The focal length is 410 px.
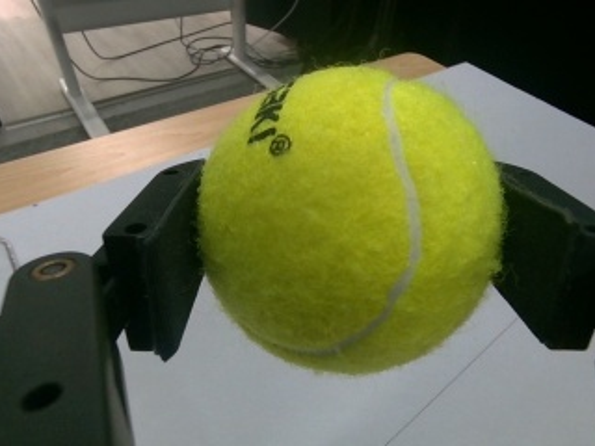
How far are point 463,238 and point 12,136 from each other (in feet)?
5.879

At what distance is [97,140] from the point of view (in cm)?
43.9

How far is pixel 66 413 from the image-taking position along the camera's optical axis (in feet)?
0.160

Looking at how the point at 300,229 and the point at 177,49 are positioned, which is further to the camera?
the point at 177,49

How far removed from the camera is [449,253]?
0.076 meters

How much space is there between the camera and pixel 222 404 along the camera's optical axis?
0.233m

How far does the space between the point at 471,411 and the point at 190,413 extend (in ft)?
0.544

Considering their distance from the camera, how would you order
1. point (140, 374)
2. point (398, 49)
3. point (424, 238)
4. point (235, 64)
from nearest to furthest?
point (424, 238)
point (140, 374)
point (398, 49)
point (235, 64)

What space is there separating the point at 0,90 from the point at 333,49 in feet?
4.626

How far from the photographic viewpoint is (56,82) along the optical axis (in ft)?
5.874

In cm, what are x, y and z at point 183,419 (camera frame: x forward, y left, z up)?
(22.6, 6.3, -10.9)

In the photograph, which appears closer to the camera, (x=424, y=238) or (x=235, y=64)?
(x=424, y=238)

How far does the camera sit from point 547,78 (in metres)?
1.041

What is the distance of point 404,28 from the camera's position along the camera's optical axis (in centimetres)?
143.8

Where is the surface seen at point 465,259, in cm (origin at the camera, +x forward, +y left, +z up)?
(7.9, -3.4, -0.7)

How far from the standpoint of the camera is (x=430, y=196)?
7.4 cm

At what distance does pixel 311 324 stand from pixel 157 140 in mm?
412

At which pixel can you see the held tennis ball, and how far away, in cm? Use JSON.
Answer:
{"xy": [350, 216], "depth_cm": 7.3}
